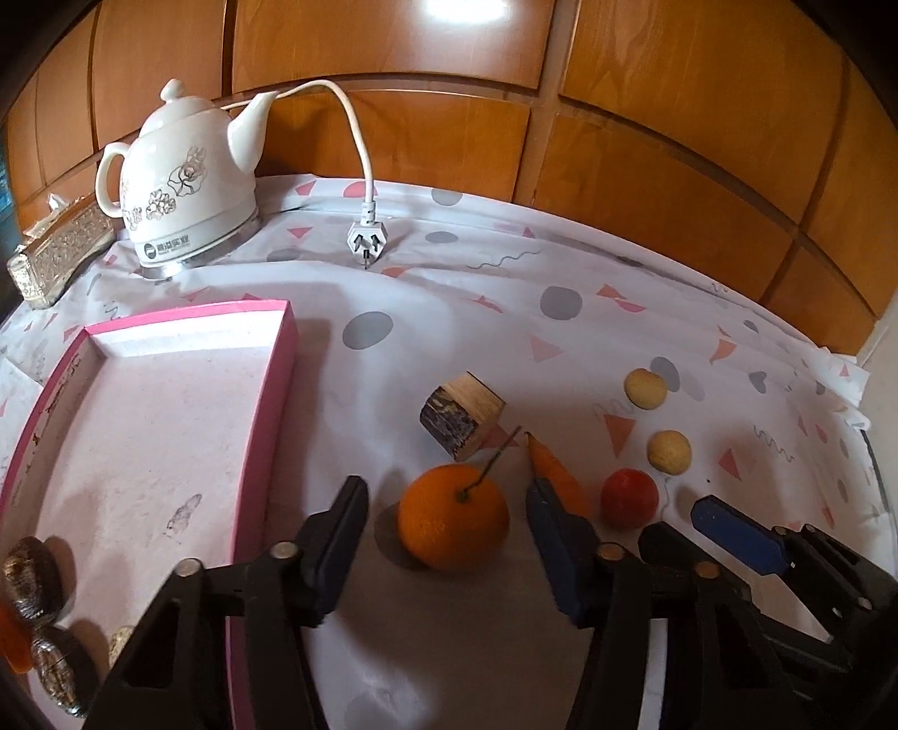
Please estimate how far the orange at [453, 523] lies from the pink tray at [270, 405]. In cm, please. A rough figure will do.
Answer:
9
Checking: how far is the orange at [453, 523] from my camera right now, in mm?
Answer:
107
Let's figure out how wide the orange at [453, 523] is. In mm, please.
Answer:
39
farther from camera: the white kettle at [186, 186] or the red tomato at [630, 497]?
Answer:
white kettle
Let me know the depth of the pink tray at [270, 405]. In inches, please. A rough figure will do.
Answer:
5
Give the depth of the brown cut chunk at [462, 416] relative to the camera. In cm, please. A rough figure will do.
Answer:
14
